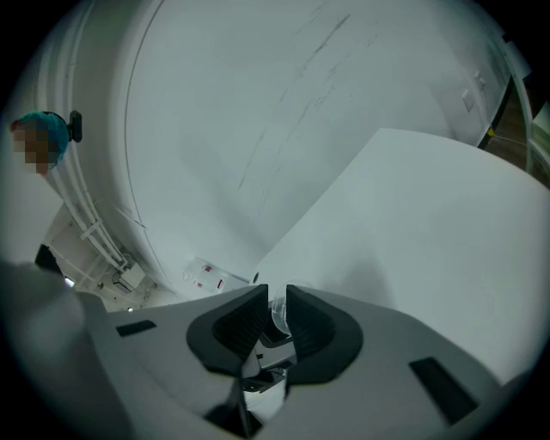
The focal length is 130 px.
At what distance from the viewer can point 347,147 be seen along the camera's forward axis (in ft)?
1.571

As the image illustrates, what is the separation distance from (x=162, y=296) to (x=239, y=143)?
5900 millimetres

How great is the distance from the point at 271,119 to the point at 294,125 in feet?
0.330

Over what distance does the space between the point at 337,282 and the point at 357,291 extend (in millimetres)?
48

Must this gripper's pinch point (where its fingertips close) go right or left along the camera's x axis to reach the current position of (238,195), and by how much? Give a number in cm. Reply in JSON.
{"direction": "left", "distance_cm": 20.4}

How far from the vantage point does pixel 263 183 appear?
656 mm

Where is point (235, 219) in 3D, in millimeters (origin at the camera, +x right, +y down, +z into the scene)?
(-268, -4, 847)

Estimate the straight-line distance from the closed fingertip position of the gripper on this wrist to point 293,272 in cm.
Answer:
28.9

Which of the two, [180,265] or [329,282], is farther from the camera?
[180,265]

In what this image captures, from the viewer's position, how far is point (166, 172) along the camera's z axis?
69.4 cm

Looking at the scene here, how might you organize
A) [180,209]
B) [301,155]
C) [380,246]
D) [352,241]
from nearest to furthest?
[380,246]
[352,241]
[301,155]
[180,209]

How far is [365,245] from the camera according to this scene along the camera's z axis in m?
0.199

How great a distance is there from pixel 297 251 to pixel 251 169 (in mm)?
452

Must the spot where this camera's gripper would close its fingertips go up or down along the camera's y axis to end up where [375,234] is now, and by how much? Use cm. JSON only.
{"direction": "up", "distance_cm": 2.9}

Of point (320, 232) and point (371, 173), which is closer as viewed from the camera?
point (371, 173)

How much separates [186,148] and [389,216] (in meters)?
0.885

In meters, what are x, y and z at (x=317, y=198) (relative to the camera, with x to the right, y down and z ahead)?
(0.221, -0.115, 0.653)

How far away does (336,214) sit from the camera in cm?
31.6

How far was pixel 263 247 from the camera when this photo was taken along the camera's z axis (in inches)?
38.43

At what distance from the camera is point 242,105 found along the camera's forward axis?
0.438 m

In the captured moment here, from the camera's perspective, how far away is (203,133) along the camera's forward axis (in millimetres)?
528

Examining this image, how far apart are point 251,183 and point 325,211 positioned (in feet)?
1.431

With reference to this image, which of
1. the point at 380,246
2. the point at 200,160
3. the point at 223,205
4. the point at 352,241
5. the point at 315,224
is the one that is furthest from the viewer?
the point at 223,205

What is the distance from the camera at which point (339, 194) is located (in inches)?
13.40

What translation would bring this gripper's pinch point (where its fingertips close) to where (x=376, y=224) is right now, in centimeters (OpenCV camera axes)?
(18.6, -4.5, 8.8)

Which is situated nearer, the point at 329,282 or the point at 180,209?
the point at 329,282

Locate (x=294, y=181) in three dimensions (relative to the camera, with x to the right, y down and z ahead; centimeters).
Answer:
(9.5, -18.9, 62.2)
